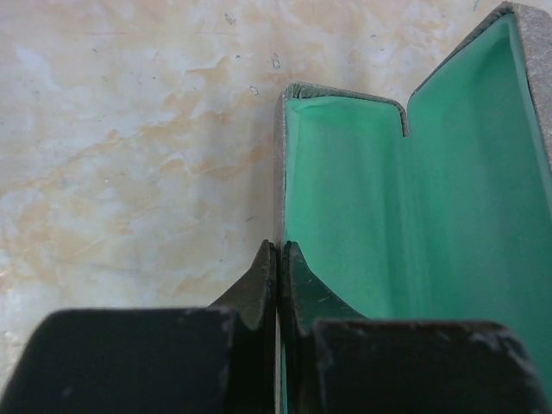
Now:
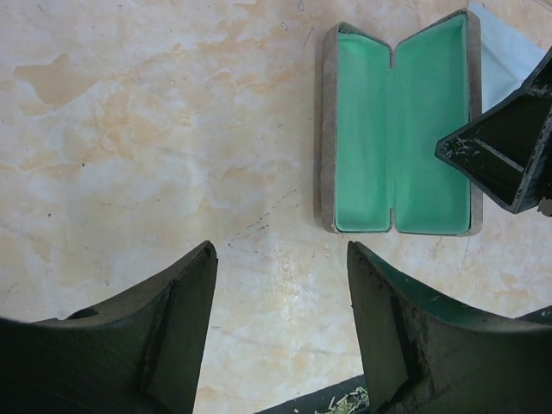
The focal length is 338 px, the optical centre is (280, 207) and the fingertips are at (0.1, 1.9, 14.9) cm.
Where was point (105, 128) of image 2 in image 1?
[20, 249]
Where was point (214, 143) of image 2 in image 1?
[163, 251]
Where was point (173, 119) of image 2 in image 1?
[109, 227]
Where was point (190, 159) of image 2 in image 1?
[131, 275]
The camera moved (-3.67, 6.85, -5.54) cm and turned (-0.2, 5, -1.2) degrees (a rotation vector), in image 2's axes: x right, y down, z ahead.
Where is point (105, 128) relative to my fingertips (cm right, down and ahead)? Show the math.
In image 1: (20, 249)
Lens distortion: small
Without the rotation = (20, 249) rotated by (0.2, -5, 1.2) degrees = (-31, 245)
Disparity in x = -31 - 105 = -136 px
Pixels from centre = -31 - 280 = -311 px
Depth = (focal length * move right - pixels from centre * move ahead) / disparity = (338 * (-3.67) - (-311) * (-5.54)) / (-136) = (-1240.46 - 1722.94) / (-136) = -2963.4 / (-136) = 21.8 cm
Right of the camera = (x - centre x) * depth / focal length = (105 - 280) * 21.8 / 338 = -11.3 cm
Down from the camera = (y - centre y) * depth / focal length = (128 - 207) * 21.8 / 338 = -5.1 cm
Offset = (right, down, depth) - fingertips = (-11.3, -5.1, 21.8) - (0.1, 1.9, 14.9) = (-11.4, -7.0, 6.9) cm
Between the fingers? no
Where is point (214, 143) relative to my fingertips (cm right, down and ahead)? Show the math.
In image 1: (163, 251)
Lens distortion: small
Without the rotation = (163, 251) rotated by (0.2, -5, 1.2) degrees = (128, 248)
Disparity in y = 248 - 143 = 105 px
Pixels from centre = 248 - 207 = 41 px
Depth = (focal length * move down - pixels from centre * move ahead) / disparity = (338 * 6.85 - 41 * (-5.54)) / 105 = (2315.3 - (-227.14)) / 105 = 2542.44 / 105 = 24.2 cm
Right of the camera = (x - centre x) * depth / focal length = (214 - 280) * 24.2 / 338 = -4.7 cm
Down from the camera = (y - centre y) * depth / focal length = (143 - 207) * 24.2 / 338 = -4.6 cm
Offset = (right, down, depth) - fingertips = (-4.7, -4.6, 24.2) - (0.1, 1.9, 14.9) = (-4.8, -6.5, 9.3) cm
Between the fingers? no
